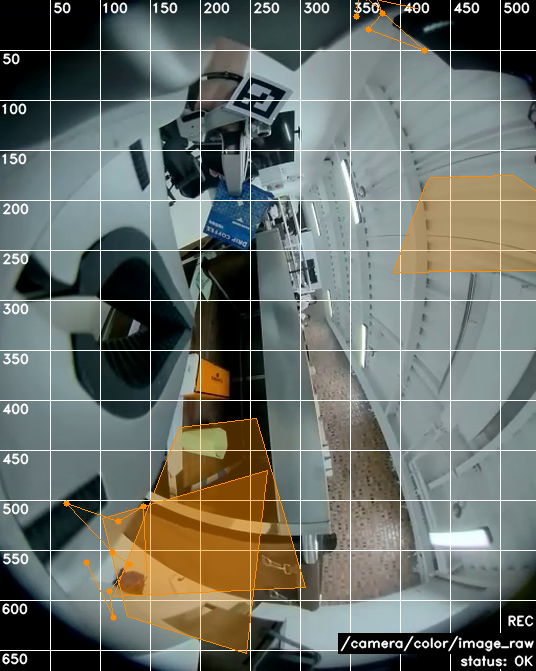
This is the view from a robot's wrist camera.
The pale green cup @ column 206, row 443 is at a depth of 11 inches.
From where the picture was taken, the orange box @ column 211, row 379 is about 14 inches away.
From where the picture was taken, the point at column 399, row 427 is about 98 inches away.
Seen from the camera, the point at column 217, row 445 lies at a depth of 12 inches.
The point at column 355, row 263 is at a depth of 140 inches.
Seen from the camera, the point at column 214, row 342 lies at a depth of 22 inches.
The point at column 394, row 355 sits 103 inches from the camera.
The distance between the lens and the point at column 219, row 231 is 11 inches.
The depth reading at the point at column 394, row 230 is 70 inches.
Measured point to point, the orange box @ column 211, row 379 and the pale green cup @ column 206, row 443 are 6 inches apart.
